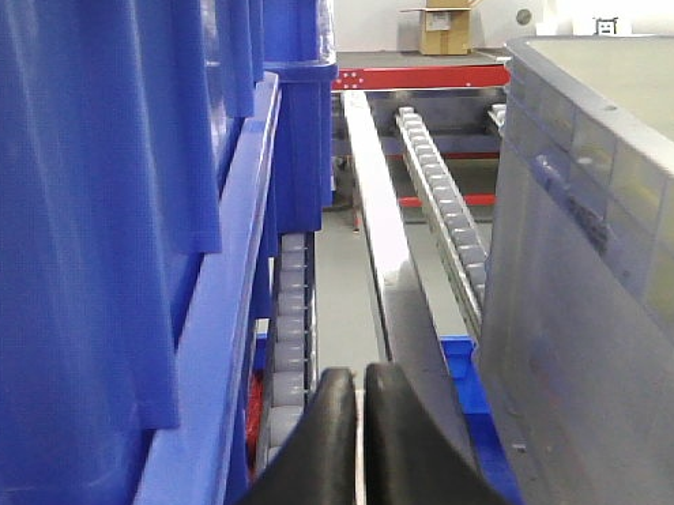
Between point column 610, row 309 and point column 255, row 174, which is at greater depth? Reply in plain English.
Looking at point column 610, row 309 and point column 255, row 174, the one further back is point column 255, row 174.

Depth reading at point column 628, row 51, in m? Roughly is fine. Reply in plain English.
Point column 628, row 51 is at a depth of 0.38 meters.

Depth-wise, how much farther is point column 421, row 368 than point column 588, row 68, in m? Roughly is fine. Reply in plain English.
From the viewpoint, point column 421, row 368 is farther than point column 588, row 68 by approximately 0.06 meters.

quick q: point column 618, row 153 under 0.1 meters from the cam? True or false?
false

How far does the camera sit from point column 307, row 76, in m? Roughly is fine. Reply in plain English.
The distance between the lens and point column 307, row 76 is 0.61 meters.

